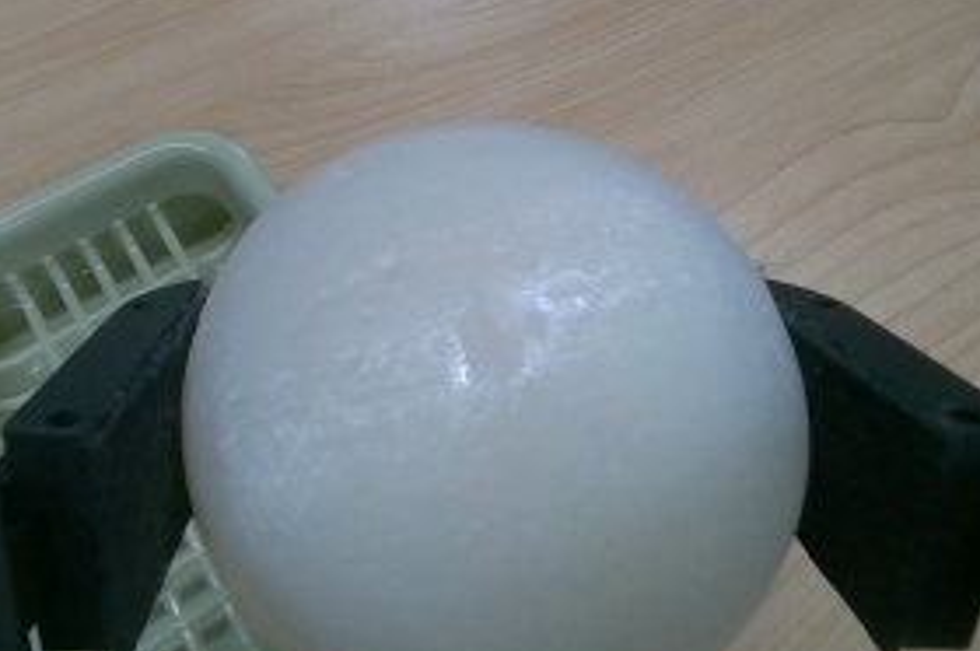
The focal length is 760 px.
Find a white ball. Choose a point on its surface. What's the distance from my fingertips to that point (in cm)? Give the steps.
Where the fingertips would meet: pixel (460, 334), depth ≈ 11.4 cm
White ball: pixel (495, 411), depth ≈ 6.6 cm
Forward = object depth - fingertip depth = 6.6 - 11.4 = -4.8 cm
Right of the fingertips ≈ -0.1 cm
Down from the fingertips ≈ 0.4 cm
Total distance = √(forward² + right² + down²) = √((-4.8)² + (-0.1)² + 0.4²) = 4.8 cm
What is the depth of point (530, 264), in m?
0.072
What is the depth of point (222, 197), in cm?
17.7
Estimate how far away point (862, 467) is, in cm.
7.5
